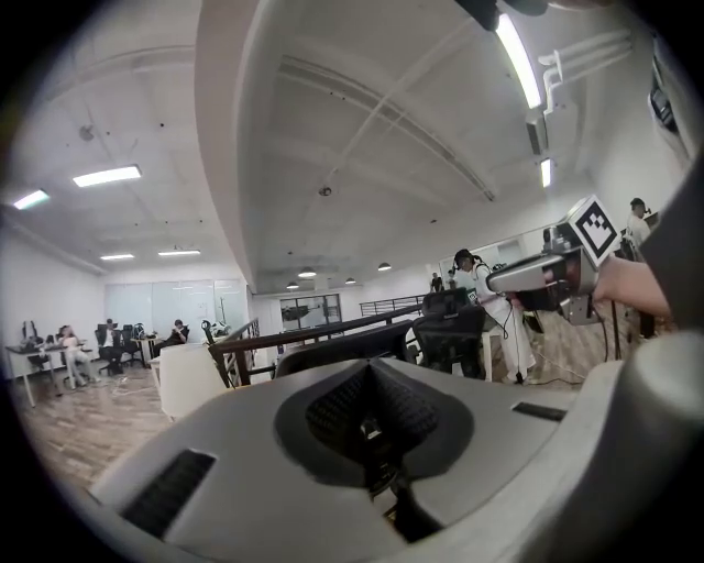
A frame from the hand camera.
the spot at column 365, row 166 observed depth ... 2.46 meters.
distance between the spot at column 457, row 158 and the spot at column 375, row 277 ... 4.40 meters.
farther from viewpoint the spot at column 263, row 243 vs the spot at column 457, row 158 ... The spot at column 263, row 243.
